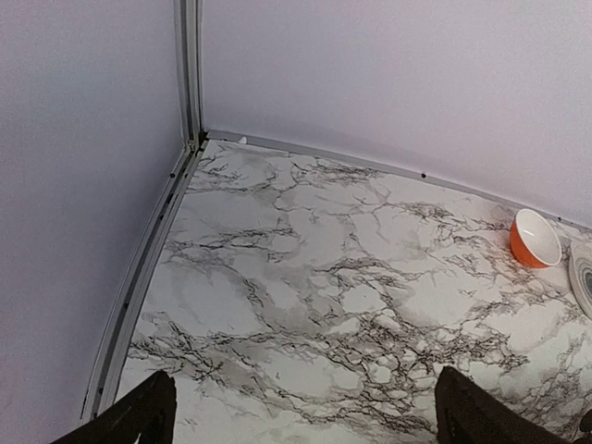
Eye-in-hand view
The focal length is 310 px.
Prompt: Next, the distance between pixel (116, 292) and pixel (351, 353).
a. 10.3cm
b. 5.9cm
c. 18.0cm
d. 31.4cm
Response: d

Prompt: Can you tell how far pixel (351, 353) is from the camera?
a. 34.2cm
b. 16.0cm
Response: a

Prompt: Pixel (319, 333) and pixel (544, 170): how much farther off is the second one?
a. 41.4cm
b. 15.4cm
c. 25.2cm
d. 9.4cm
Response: b

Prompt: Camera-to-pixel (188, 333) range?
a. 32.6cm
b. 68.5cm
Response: a

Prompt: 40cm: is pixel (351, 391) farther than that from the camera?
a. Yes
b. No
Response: b

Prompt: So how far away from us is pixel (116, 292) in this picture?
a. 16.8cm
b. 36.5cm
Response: b

